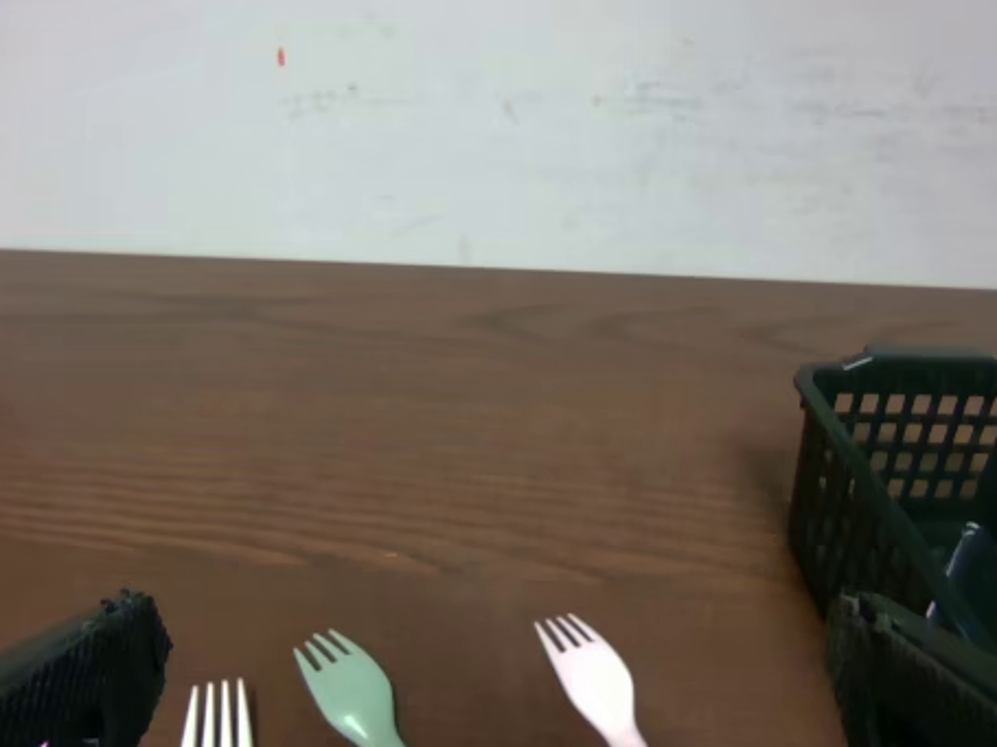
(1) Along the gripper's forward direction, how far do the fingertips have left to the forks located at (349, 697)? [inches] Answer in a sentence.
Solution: Moving straight along its axis, the tool tip reaches the level of the forks located at (349, 697) after 4.3 inches.
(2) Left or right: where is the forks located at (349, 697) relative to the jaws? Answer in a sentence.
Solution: Horizontally, the forks located at (349, 697) is offset from the gripper to the left.
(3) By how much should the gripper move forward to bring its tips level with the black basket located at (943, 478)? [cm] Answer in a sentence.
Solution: The forward distance from the fingertips along the tool axis to the black basket located at (943, 478) is 21.1 centimetres.
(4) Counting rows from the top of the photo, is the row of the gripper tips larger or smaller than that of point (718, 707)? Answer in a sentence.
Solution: The row number is smaller for the gripper tips.
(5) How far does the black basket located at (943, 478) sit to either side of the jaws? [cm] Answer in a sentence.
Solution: Lining my fingers up with the black basket located at (943, 478) takes a sideways move of 21.6 centimetres to the right.
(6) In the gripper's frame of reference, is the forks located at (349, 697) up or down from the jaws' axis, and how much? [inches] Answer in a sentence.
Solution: For the arm to point straight at the forks located at (349, 697), its up/down shift in the gripper's frame is 5.7 inches down.
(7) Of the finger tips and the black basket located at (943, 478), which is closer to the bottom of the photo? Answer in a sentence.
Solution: The finger tips are nearer the bottom of the photo than the black basket located at (943, 478).
